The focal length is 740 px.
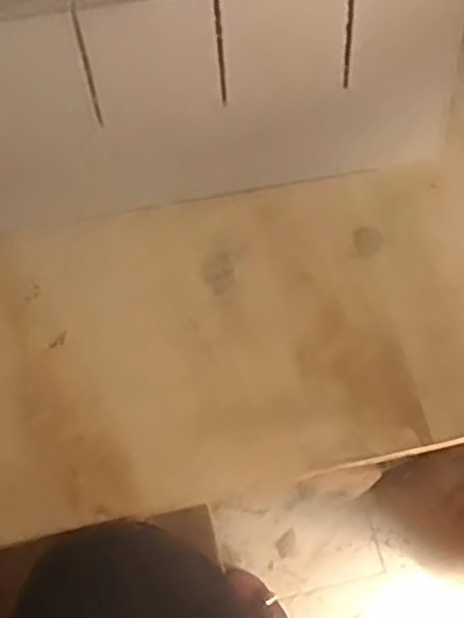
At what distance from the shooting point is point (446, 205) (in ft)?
2.071

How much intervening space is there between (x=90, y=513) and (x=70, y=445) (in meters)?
0.055

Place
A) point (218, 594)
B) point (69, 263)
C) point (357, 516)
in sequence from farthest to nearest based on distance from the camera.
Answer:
point (357, 516) → point (69, 263) → point (218, 594)

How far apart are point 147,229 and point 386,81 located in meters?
0.221

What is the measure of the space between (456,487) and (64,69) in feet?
1.991

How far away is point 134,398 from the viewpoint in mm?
558

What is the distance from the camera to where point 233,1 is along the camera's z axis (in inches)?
20.59

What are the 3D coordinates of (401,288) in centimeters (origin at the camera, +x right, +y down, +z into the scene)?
(13.6, -1.4, 59.6)

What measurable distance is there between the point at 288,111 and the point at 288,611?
1.750 ft

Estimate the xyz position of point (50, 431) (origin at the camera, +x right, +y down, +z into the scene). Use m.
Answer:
(-0.137, 0.094, 0.550)

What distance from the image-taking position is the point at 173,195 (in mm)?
630

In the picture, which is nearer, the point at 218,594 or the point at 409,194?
the point at 218,594

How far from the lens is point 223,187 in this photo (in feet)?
2.060

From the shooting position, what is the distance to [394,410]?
54.6 cm

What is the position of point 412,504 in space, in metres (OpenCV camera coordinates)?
(0.209, 0.227, 0.831)

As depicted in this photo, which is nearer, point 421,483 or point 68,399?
point 68,399

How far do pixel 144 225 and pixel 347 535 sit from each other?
437 mm

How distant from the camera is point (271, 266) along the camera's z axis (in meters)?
0.604

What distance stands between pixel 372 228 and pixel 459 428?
0.597 ft

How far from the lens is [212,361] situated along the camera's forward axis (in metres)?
0.567

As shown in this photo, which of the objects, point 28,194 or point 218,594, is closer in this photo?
point 218,594

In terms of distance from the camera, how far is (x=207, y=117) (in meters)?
0.588

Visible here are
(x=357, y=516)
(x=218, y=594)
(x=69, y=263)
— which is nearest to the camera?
(x=218, y=594)
